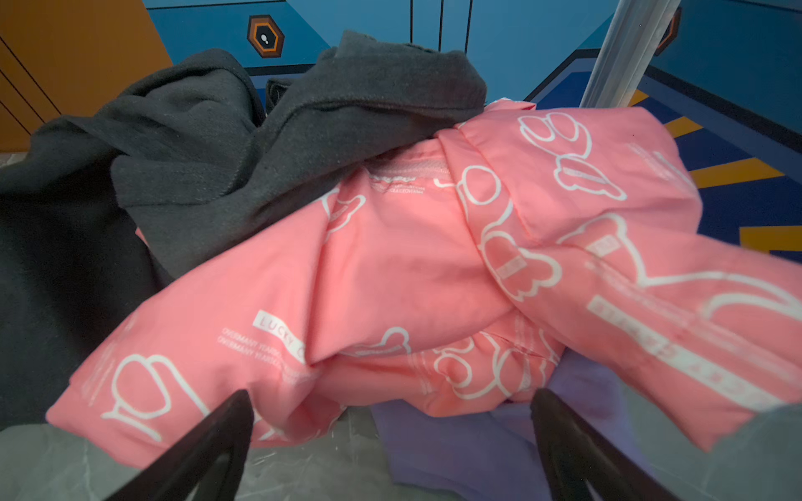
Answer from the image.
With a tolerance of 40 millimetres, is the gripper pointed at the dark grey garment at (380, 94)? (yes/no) no
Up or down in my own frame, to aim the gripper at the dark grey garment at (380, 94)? up
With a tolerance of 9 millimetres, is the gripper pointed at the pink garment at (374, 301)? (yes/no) no
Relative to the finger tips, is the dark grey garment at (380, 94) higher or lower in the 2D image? higher
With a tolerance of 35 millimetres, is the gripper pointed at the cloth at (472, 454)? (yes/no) no
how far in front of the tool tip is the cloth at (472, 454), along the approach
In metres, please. roughly 0.021 metres
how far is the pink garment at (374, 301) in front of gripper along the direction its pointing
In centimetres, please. roughly 2.7 centimetres
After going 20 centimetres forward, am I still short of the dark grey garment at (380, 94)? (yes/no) no
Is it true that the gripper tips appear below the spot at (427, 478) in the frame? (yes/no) no
